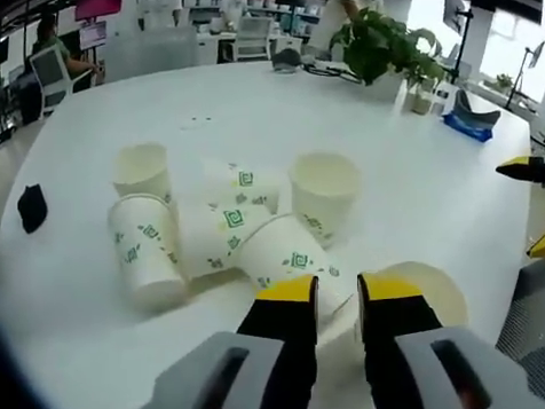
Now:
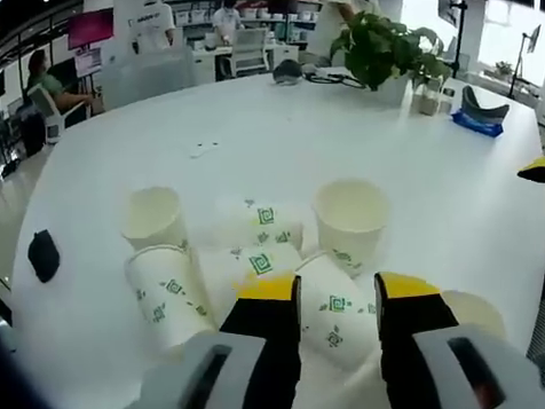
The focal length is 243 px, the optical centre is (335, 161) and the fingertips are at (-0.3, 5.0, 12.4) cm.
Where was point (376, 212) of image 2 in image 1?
[349, 182]
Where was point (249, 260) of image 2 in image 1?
[223, 214]
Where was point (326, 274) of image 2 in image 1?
[293, 233]
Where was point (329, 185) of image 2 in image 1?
[307, 155]
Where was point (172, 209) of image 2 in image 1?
[159, 162]
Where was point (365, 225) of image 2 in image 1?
[336, 189]
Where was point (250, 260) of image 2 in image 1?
[224, 214]
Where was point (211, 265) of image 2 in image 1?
[188, 215]
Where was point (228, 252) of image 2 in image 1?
[205, 204]
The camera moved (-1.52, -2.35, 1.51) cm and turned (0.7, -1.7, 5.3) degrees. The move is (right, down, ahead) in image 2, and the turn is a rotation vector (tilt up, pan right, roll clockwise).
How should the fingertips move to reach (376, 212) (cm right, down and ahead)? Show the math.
Match in image 1: (349, 182)
Lens distortion: small
Without the rotation = (349, 182) rotated by (-0.7, 1.7, -5.3) degrees = (358, 183)
Disparity in y = 183 − 212 = -29 px
Pixels from centre = 183 − 161 = 22 px
Depth = (focal length × move down − pixels from centre × move ahead) ÷ disparity = (243 × (-2.35) − 22 × 1.51) ÷ (-29) = (-571.05 − 33.22) ÷ (-29) = -604.27 ÷ (-29) = 20.8 cm
Right of the camera ≈ 3.6 cm
Down from the camera ≈ 4.5 cm
From the fingertips = (right, down, depth) − fingertips = (3.6, 4.5, 20.8) − (-0.3, 5.0, 12.4) = (3.9, -0.5, 8.4) cm
Between the fingers? no
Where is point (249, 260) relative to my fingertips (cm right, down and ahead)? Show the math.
Match in image 1: (223, 214)
Lens distortion: too large to triangulate
Depth ≈ 16.9 cm
Right of the camera ≈ -6.7 cm
Down from the camera ≈ 7.7 cm
From the fingertips = (right, down, depth) − fingertips = (-6.7, 7.7, 16.9) − (-0.3, 5.0, 12.4) = (-6.4, 2.7, 4.5) cm
Between the fingers? no
